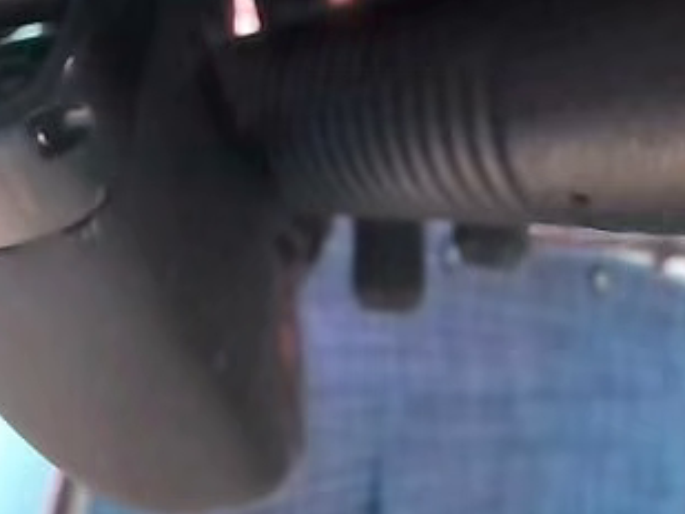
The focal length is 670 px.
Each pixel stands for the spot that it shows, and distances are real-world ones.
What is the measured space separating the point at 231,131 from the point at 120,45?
1.6cm

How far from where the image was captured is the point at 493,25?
0.055 meters

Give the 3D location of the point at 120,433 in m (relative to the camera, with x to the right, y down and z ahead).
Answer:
(-0.023, 0.018, 0.070)

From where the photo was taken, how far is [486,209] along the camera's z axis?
6.3 centimetres

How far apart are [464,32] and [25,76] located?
3.6cm

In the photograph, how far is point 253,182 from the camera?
68mm

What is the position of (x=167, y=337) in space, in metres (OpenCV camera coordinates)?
(-0.016, 0.007, 0.062)

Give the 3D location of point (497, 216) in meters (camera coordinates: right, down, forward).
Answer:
(0.015, -0.004, 0.064)

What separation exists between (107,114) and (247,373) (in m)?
0.032

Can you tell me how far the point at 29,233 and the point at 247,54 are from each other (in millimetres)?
29

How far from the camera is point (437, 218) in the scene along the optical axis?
68mm

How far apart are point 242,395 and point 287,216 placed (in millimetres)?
20

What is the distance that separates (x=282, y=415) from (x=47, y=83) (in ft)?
0.150

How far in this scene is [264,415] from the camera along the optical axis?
0.075 m

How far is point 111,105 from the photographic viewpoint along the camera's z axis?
0.051 metres

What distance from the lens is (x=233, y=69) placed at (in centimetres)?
6.8

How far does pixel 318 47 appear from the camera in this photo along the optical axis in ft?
0.209

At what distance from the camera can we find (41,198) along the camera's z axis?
50 millimetres
